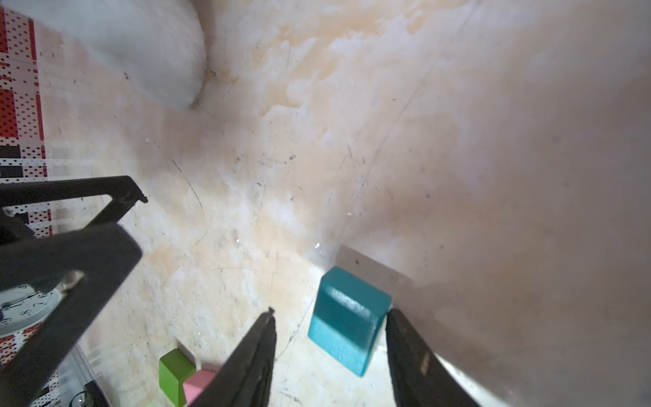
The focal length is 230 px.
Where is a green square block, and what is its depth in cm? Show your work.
Pixel: (177, 369)
Endpoints: (162, 389), (192, 364)
Size in the image = √((192 − 162)² + (389 − 364)²) = 39 px
True size ≈ 3.3 cm
Distance = focal length × true size / size in the image = 230 × 3.3 / 39 = 19.5 cm
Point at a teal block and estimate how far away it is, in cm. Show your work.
Pixel: (351, 306)
Endpoints: (314, 308), (377, 333)
Size in the image = √((377 − 314)² + (333 − 308)²) = 68 px
True size ≈ 2.9 cm
Distance = focal length × true size / size in the image = 230 × 2.9 / 68 = 9.8 cm
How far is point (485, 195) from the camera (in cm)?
8.0
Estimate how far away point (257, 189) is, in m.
0.136
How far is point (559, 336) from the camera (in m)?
0.074
